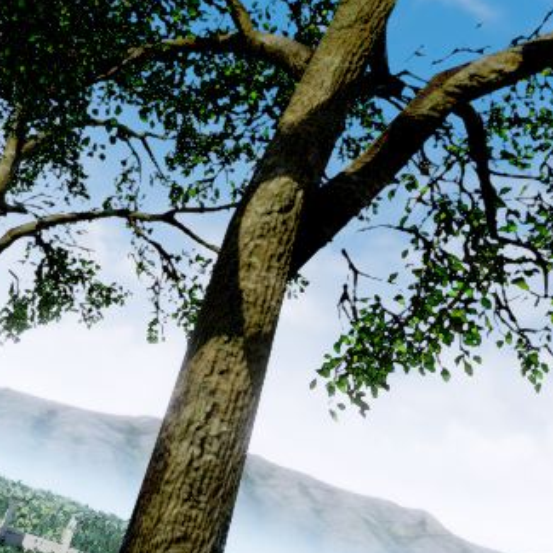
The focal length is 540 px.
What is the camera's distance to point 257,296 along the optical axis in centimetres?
499

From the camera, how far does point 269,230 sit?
515 cm

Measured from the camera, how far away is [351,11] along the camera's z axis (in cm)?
601

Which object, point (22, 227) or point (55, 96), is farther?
point (22, 227)

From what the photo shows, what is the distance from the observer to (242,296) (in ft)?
16.2

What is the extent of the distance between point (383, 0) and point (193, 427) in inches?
199

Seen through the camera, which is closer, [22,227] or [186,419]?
[186,419]

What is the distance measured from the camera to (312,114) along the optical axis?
218 inches

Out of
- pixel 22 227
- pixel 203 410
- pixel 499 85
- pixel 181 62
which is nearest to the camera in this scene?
pixel 203 410

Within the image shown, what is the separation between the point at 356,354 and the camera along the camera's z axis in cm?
1184

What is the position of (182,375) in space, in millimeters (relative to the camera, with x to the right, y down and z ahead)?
(-846, 826, 4923)

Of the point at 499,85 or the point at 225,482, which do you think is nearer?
the point at 225,482

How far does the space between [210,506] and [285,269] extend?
79.4 inches

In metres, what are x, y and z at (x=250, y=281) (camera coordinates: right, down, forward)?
(-0.25, 0.01, 5.00)

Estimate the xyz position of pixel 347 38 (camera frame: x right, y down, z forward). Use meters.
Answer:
(0.79, -2.66, 5.85)

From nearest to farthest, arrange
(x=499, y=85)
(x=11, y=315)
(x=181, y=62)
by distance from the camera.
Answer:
(x=499, y=85) → (x=181, y=62) → (x=11, y=315)

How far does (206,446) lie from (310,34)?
10961 mm

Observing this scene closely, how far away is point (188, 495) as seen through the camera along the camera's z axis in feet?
14.8

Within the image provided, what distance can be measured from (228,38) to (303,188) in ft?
18.1

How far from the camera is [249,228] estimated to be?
5.16m

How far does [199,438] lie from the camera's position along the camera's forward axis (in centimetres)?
463

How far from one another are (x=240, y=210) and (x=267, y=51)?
381 centimetres

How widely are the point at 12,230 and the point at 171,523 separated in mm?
20806
